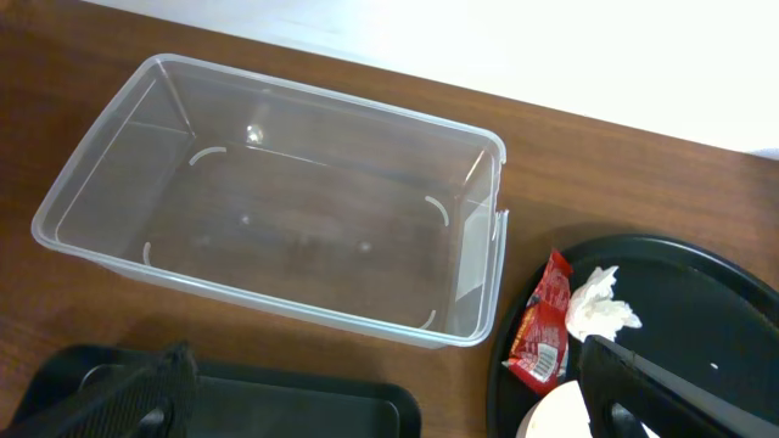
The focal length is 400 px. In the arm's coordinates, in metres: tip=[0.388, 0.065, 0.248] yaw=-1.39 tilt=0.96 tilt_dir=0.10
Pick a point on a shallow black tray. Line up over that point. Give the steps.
Shallow black tray: pixel (704, 305)
Spot straight below the gripper: (352, 410)
Gap right in the picture ≈ 0.354 m
Gap up in the picture ≈ 0.102 m
Picture right, in the arm's axes = (cos(yaw), sin(yaw)) = (cos(-1.39), sin(-1.39)) = (0.180, -0.984)
Picture up, in the arm's axes = (-sin(yaw), cos(yaw)) = (0.984, 0.180)
Move = gap right * picture right + gap up * picture up = 0.354 * (0.180, -0.984) + 0.102 * (0.984, 0.180) = (0.164, -0.330) m
Target = tip + move = (0.388, 0.065) + (0.164, -0.330) = (0.552, -0.265) m
Distance to move = sqrt(0.164^2 + (-0.330)^2) = 0.369 m
Lined up before moving (within 0.02 m)? 0.369 >= 0.02, so no
